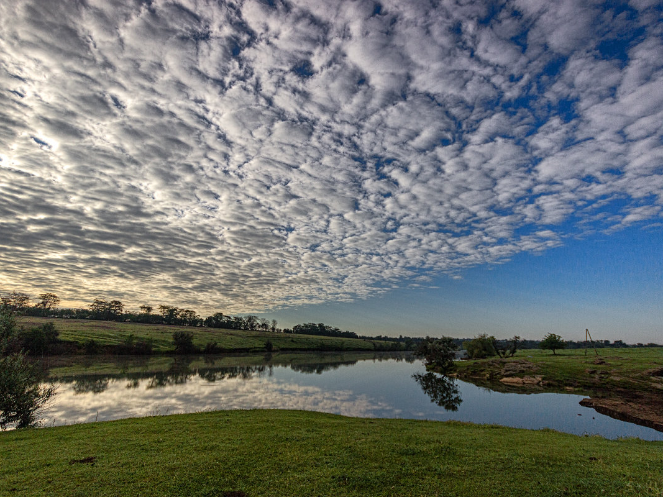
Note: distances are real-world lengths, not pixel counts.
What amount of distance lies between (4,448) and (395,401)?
117ft

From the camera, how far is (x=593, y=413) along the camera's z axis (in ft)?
109

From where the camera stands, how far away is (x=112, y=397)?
36.5 metres

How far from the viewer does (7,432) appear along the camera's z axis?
58.0 feet

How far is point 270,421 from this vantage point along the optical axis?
2060 cm

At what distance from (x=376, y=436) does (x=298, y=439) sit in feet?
14.9

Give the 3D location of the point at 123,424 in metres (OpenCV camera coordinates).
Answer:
(-13.41, 11.42, 19.73)

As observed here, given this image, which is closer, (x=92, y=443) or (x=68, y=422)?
(x=92, y=443)

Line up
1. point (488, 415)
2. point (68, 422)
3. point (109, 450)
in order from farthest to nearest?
1. point (488, 415)
2. point (68, 422)
3. point (109, 450)

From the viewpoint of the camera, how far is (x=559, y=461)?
44.5 feet

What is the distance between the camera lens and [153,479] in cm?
1121

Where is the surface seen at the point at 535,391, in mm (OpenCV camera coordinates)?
(33055, 23163, 48356)

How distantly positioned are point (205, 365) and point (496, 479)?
258ft

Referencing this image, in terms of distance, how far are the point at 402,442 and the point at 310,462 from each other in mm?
5852

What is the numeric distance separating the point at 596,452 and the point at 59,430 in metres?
29.6

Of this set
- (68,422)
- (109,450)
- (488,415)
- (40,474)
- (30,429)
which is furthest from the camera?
(488,415)

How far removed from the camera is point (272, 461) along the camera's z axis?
1315cm

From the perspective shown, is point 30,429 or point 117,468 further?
point 30,429

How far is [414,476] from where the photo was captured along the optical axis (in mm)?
11923

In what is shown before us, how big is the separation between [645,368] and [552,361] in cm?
1845

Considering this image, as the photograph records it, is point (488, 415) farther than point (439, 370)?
No

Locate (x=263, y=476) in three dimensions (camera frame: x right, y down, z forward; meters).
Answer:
(-2.63, 8.87, 11.75)

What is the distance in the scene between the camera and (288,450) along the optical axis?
14.5 meters
